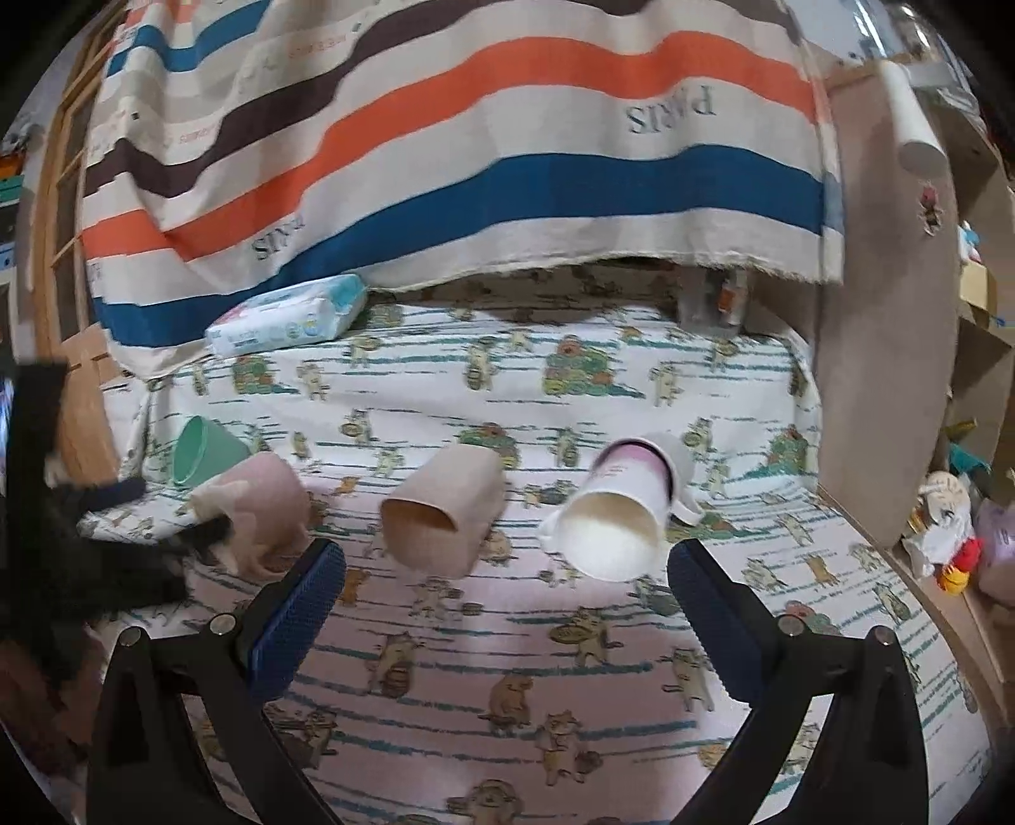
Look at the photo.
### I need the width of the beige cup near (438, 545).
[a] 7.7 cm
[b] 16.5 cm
[a]

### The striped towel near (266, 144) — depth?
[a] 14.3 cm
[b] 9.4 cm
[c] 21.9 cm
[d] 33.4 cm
[d]

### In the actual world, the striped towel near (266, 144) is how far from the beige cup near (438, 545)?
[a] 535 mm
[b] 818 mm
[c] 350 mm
[a]

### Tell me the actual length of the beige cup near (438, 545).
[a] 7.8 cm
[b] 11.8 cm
[b]

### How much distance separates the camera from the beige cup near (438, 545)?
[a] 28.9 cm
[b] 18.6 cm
[a]

